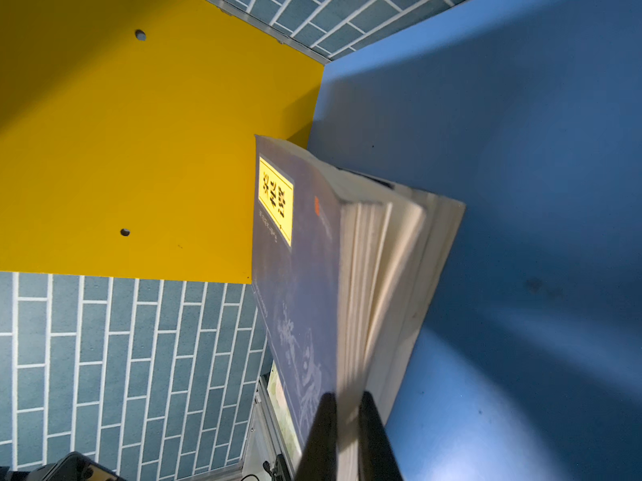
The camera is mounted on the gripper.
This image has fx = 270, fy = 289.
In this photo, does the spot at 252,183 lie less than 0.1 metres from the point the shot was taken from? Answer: nope
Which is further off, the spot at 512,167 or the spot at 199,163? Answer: spot at 199,163
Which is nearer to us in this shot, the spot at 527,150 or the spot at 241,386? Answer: spot at 527,150
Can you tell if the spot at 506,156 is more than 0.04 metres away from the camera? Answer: yep
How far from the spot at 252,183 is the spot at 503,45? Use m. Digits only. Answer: 0.198
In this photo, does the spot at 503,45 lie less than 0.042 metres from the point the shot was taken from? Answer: nope
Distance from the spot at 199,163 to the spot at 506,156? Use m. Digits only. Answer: 0.213
